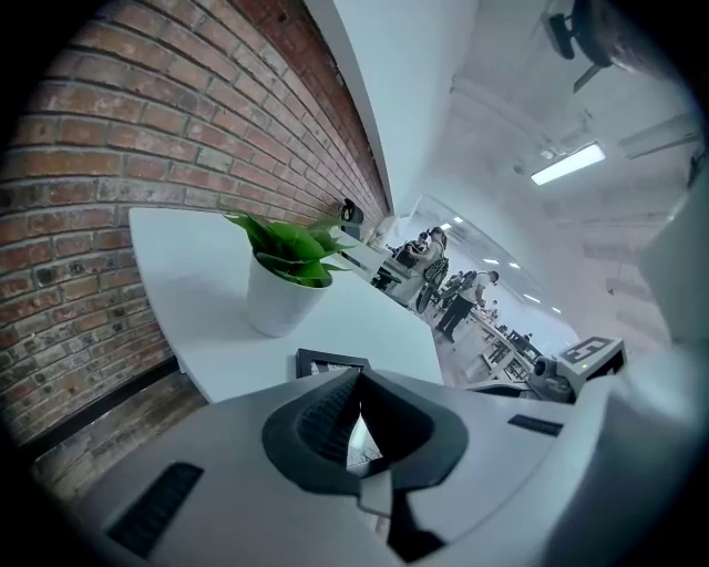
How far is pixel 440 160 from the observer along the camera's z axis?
92.68 inches

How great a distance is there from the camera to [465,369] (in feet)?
8.149

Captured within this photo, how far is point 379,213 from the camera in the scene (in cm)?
238.7

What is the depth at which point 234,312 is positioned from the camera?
20.3cm

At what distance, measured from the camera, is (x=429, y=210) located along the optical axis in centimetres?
341.9

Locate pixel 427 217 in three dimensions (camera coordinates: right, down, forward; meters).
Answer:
(1.610, -1.562, 3.514)

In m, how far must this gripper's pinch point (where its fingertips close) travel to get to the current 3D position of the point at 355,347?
0.190

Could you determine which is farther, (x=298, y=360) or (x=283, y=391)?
(x=298, y=360)

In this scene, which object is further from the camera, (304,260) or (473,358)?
(473,358)

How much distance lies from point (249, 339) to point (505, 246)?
372.5cm

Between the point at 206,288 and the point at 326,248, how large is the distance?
0.194 m

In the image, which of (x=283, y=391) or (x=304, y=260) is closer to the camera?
(x=283, y=391)

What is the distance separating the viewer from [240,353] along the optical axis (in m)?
0.163

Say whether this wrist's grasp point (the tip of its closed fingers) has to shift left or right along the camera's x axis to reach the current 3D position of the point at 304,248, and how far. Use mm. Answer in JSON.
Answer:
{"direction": "left", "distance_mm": 59}

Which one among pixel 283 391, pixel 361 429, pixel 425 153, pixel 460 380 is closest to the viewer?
pixel 283 391

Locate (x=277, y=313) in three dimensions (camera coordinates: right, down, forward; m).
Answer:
(-0.091, 0.033, 0.181)

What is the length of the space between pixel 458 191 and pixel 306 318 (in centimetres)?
333.8

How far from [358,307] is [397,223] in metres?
2.933

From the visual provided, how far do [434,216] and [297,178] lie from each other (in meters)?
3.599

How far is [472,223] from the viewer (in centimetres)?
254.7

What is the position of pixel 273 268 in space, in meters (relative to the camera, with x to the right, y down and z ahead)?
(-0.084, -0.017, 0.159)

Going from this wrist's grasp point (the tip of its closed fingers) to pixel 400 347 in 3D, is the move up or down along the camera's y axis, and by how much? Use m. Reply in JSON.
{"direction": "down", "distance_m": 0.091}

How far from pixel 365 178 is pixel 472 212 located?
7.705 feet

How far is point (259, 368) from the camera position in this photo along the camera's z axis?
0.536 ft

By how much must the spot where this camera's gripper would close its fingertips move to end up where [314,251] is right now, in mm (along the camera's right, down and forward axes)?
(-50, -87, 53)

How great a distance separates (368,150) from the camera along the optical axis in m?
1.009

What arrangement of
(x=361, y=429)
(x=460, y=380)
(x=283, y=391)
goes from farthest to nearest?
(x=460, y=380), (x=361, y=429), (x=283, y=391)
